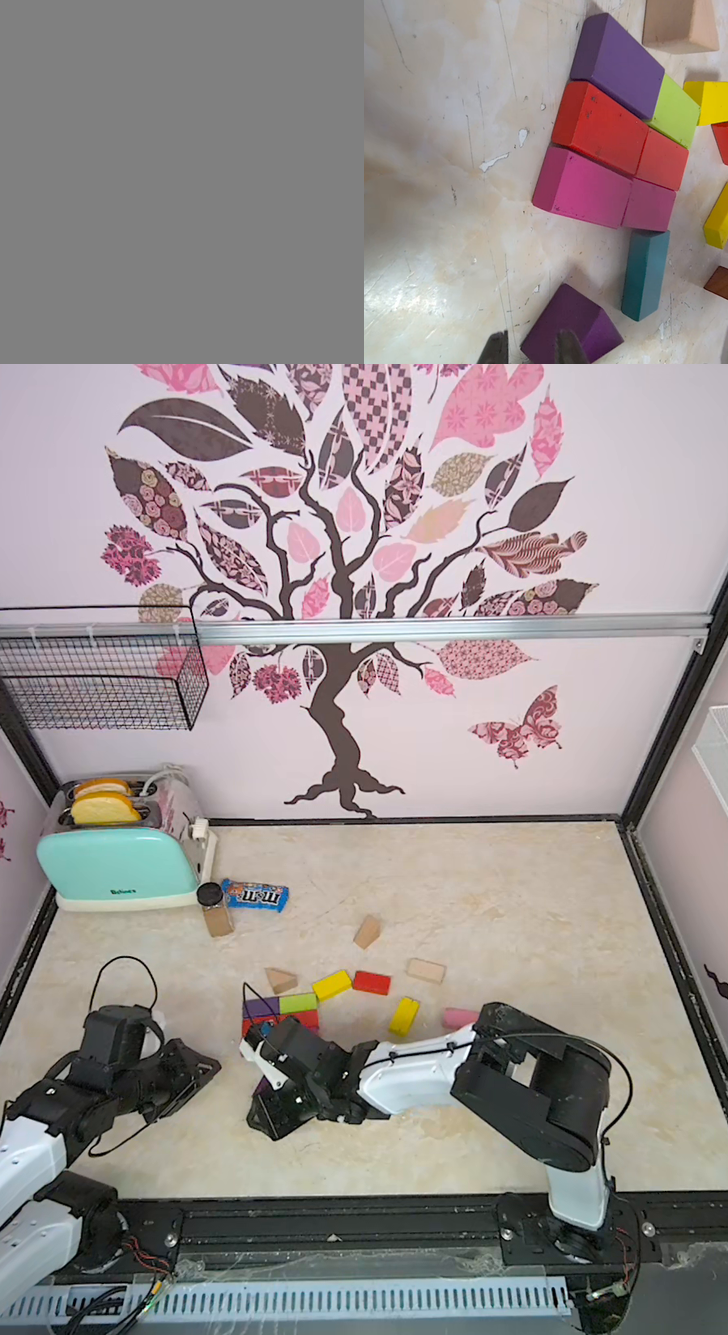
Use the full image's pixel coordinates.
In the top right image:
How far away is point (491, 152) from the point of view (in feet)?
0.429

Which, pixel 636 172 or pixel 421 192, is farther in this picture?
pixel 636 172

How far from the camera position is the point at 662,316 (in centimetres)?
29.3

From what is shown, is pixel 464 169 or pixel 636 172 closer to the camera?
pixel 464 169

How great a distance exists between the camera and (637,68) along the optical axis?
0.165m

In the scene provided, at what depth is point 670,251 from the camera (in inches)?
10.84

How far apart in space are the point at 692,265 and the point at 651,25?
9.08 inches

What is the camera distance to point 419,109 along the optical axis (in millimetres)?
107

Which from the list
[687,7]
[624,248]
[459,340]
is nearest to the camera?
[459,340]

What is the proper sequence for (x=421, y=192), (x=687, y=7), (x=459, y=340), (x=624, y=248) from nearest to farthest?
(x=421, y=192) → (x=459, y=340) → (x=687, y=7) → (x=624, y=248)

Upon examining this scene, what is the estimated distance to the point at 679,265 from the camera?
29.5cm

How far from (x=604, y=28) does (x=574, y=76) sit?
0.023m

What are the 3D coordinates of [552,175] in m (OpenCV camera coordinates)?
(0.003, -0.003, 0.146)

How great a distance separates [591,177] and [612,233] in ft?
0.212

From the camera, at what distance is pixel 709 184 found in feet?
1.001

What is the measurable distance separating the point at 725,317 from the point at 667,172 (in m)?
0.344

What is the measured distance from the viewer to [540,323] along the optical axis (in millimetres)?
171

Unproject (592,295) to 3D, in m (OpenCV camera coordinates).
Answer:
(0.030, 0.071, 0.206)

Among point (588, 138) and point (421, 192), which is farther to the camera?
point (588, 138)

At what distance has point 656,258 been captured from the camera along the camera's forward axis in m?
0.224

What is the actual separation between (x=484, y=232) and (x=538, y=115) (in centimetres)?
5.7

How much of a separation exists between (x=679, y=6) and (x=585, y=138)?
0.089 metres

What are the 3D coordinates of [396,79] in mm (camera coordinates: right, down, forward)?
(-51, -33, 100)
